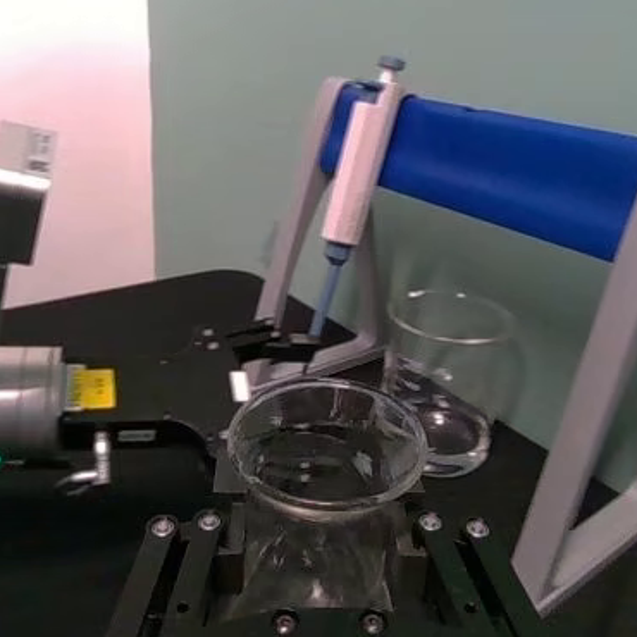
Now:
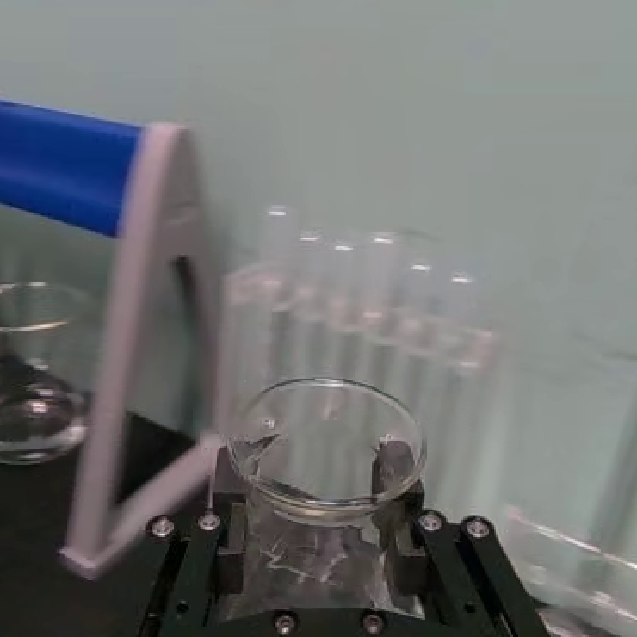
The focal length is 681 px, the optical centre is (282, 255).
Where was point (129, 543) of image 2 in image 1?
[569, 589]
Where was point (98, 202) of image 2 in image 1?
[591, 218]
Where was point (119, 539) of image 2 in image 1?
[561, 584]
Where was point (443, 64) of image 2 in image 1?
out of view
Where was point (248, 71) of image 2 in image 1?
out of view
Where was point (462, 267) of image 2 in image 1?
out of view
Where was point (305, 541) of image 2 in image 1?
moved
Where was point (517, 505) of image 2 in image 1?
out of view
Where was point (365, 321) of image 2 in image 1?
out of view
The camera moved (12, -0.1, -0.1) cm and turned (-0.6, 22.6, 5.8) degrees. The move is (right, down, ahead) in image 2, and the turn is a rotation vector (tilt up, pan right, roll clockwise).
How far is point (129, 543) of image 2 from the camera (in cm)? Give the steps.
In image 1: (569, 589)
Lens distortion: small
Corrected for the turn = (569, 589) rotated by (0.6, -22.6, -5.8) degrees = (313, 537)
Disparity in x = 313 − 129 = 184 px
Pixels from centre = 313 − 282 = 31 px
Depth = (focal length × move right − pixels from centre × move ahead) / disparity = (681 × 12 − 31 × (-0.1)) / 184 = (8172 − (-3.1)) / 184 = 8175.1 / 184 = 44.4 cm
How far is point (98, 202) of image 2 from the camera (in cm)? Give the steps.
In image 1: (591, 218)
Lens distortion: small
Corrected for the turn = (591, 218) rotated by (0.6, -22.6, -5.8) degrees = (299, 199)
Disparity in x = 299 − 98 = 201 px
Pixels from centre = 299 − 282 = 17 px
Depth = (focal length × move right − pixels from centre × move ahead) / disparity = (681 × 12 − 17 × (-0.1)) / 201 = (8172 − (-1.7)) / 201 = 8173.7 / 201 = 40.7 cm
